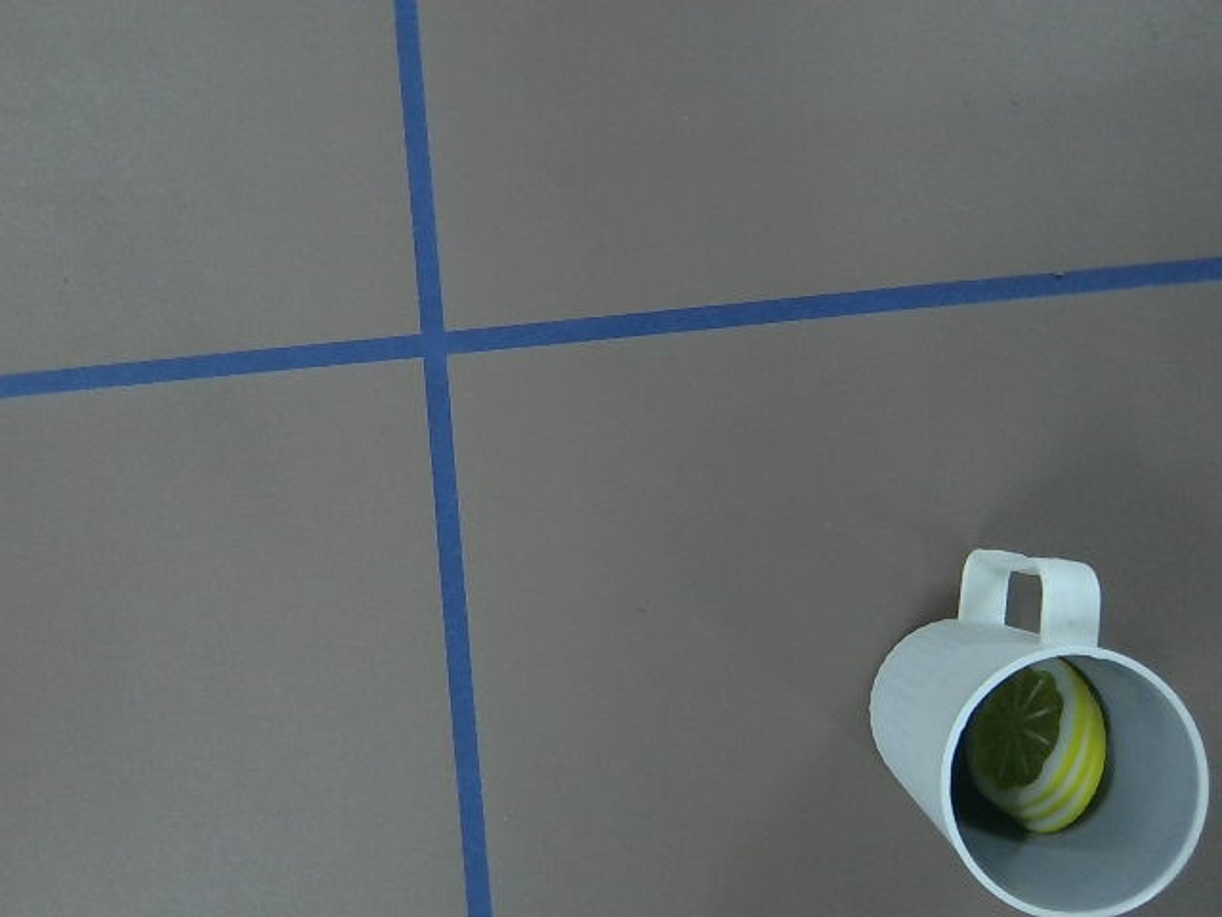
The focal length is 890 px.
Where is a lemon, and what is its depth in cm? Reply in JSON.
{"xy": [1037, 736], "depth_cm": 31.9}
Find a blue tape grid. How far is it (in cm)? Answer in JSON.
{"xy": [434, 344], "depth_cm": 38.2}
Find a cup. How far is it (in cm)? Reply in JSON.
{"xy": [1100, 868], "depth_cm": 28.8}
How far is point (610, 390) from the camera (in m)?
0.379
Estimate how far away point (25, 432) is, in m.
0.385
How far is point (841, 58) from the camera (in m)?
0.383
